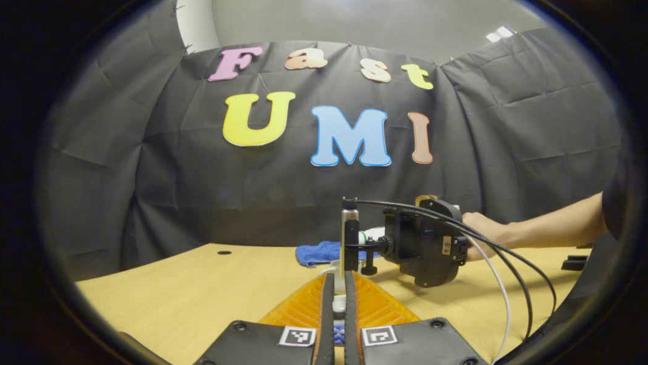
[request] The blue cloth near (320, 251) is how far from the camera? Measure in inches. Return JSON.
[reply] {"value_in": 23.9}
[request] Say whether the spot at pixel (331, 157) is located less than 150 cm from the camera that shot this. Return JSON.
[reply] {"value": true}
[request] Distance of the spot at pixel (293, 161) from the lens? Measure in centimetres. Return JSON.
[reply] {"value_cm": 80.9}
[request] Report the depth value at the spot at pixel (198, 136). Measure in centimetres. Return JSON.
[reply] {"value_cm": 76.0}
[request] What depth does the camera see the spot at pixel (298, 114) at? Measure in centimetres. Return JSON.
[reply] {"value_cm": 83.6}
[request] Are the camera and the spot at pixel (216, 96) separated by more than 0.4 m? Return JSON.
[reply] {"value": true}
